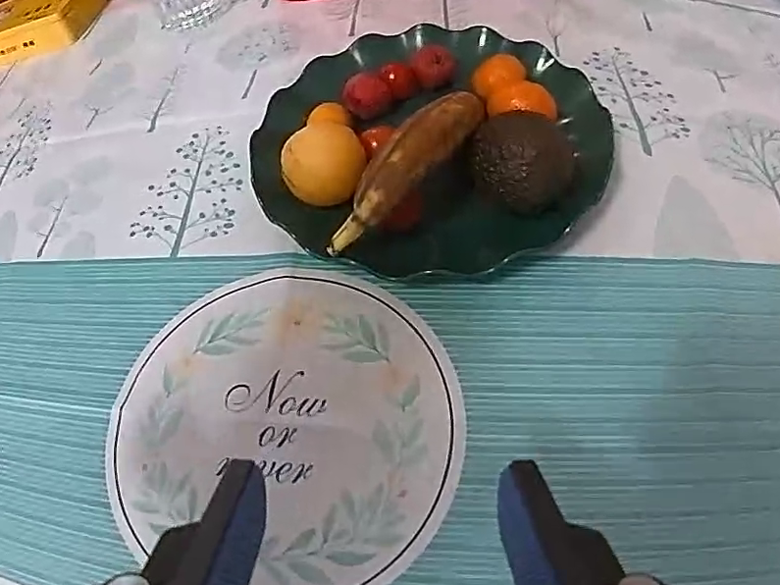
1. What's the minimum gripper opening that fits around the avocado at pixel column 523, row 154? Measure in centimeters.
6.2 centimeters.
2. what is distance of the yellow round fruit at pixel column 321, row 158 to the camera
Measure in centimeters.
34.6 centimeters.
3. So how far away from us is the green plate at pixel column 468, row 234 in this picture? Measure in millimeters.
355 millimeters.
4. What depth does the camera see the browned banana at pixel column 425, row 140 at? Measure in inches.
12.3 inches.
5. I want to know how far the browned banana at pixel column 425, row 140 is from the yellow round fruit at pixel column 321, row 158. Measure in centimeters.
6.8 centimeters.
